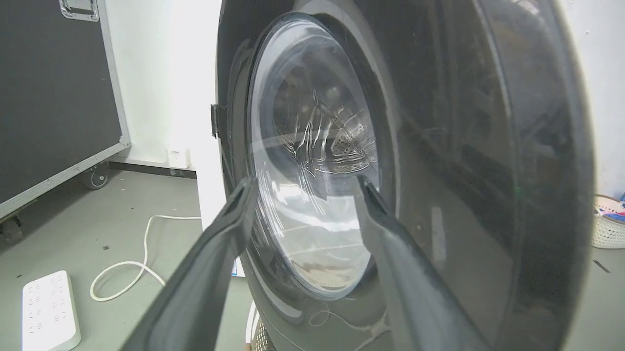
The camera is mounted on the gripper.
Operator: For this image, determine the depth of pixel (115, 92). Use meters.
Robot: around 0.981 m
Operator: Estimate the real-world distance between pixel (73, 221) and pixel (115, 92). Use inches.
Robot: around 21.3 in
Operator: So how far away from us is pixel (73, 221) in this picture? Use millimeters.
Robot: around 841 mm
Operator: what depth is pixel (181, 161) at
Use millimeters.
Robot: around 1133 mm
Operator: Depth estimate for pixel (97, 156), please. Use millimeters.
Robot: around 950 mm
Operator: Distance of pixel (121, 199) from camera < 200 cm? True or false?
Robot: true
